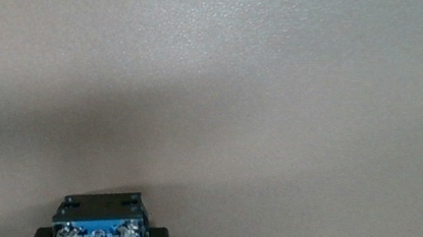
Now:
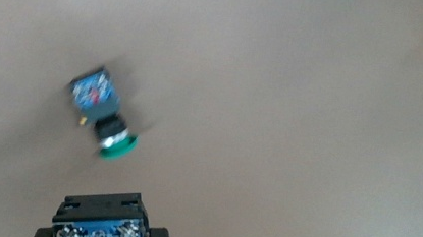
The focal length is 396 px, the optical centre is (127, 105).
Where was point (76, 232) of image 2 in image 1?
moved
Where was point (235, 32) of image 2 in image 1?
out of view
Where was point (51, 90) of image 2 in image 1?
out of view
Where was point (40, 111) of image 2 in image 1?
out of view
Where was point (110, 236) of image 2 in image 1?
moved
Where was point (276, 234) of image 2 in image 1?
out of view
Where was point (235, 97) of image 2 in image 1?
out of view
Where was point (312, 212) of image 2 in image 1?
out of view
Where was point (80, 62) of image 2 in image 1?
out of view
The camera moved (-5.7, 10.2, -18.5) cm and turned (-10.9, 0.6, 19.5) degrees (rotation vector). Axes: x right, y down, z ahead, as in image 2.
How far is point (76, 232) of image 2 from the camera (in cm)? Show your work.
Same point in image 1: it moved, so can't triangulate
Estimated depth ≈ 14.5 cm
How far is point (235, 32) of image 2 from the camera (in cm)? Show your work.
Same point in image 1: out of view, so can't triangulate
Estimated depth ≈ 36.4 cm
